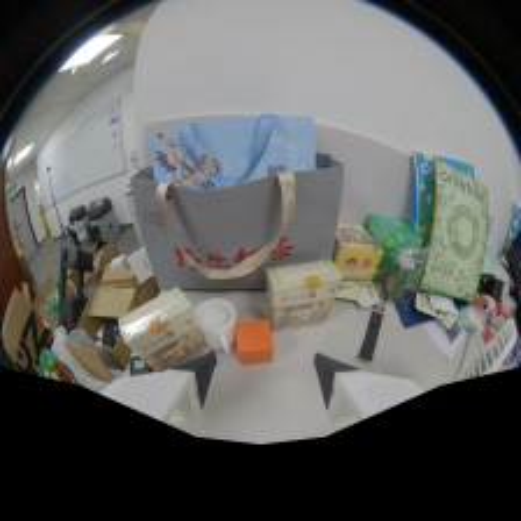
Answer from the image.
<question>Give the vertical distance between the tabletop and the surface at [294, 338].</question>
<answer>It's 0.0 inches up.</answer>
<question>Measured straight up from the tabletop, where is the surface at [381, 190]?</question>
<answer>It's 7.4 inches up.</answer>
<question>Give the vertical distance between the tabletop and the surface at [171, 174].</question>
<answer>It's 9.5 inches up.</answer>
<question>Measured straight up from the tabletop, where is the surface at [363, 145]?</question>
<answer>It's 11.0 inches up.</answer>
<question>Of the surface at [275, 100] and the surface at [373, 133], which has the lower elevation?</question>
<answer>The surface at [373, 133] is lower.</answer>
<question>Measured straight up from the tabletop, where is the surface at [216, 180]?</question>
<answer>It's 8.7 inches up.</answer>
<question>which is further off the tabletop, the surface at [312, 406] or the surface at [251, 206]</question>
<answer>The surface at [251, 206] is higher.</answer>
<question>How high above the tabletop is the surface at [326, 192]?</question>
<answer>Its height is 8.4 inches.</answer>
